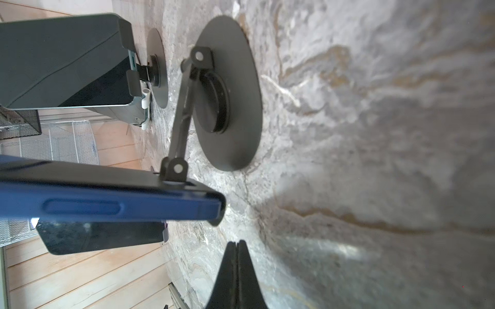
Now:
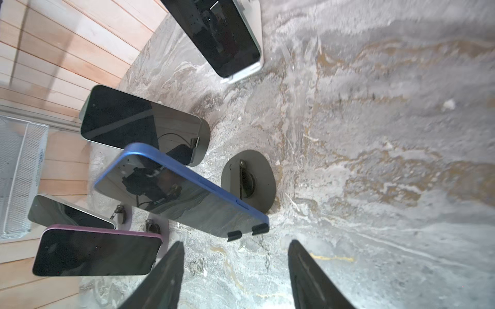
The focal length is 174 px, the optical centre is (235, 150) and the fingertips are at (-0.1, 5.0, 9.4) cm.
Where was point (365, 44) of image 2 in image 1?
out of view
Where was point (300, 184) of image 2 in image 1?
[290, 28]
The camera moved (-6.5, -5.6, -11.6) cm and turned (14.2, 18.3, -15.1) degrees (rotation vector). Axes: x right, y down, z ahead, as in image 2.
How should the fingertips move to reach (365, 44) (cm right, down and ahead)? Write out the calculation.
Same point in image 1: out of view, so can't triangulate
Depth ≈ 17.0 cm
Right of the camera ≈ 12.9 cm
Down from the camera ≈ -9.8 cm
Offset = (right, down, depth) − fingertips = (12.9, -9.8, 17.0) − (-0.1, 5.0, 9.4) = (13.0, -14.8, 7.6) cm
Would closing now pinch that exact spot? no
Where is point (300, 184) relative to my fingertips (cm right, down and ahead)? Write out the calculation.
Same point in image 1: (290, 28)
Lens distortion: small
Without the rotation = (290, 28) rotated by (-14.2, -18.3, 15.1) degrees = (250, 97)
Shift in y = 97 − 184 = -87 px
Pixels from centre = 97 − 150 = -53 px
Depth = (focal length × move down − pixels from centre × move ahead) ÷ shift = (174 × (-5.6) − (-53) × (-11.6)) ÷ (-87) = (-974.4 − 614.8) ÷ (-87) = -1589.2 ÷ (-87) = 18.3 cm
Right of the camera ≈ 7.0 cm
Down from the camera ≈ 3.3 cm
Offset = (right, down, depth) − fingertips = (7.0, 3.3, 18.3) − (-0.1, 5.0, 9.4) = (7.1, -1.7, 8.9) cm
Would closing now pinch that exact spot? no
